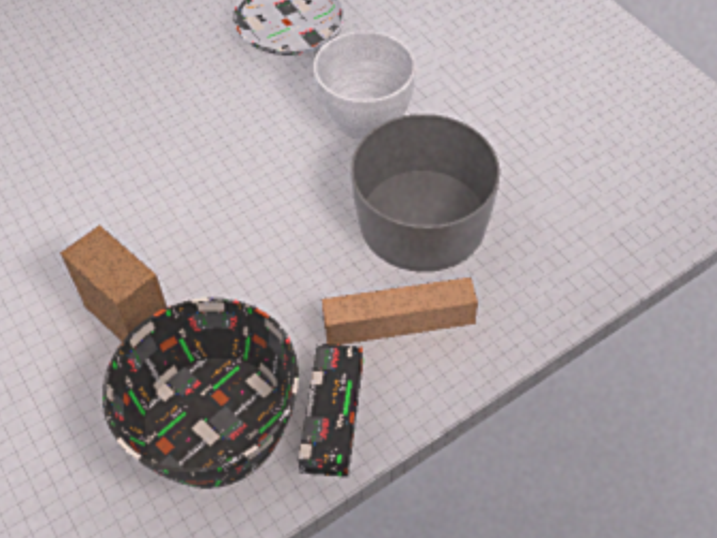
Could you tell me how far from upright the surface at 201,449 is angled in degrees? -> 90°
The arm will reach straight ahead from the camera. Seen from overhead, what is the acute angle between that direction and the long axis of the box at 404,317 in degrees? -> 84°
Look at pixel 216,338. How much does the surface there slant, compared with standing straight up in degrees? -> 15°
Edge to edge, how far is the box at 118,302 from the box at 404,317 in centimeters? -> 11.9 centimeters
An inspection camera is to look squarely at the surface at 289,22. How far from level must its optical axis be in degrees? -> 90°
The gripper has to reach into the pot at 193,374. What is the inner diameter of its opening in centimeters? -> 12.8 centimeters
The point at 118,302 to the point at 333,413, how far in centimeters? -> 17.5 centimeters
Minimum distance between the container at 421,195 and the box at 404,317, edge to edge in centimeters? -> 2.8 centimeters
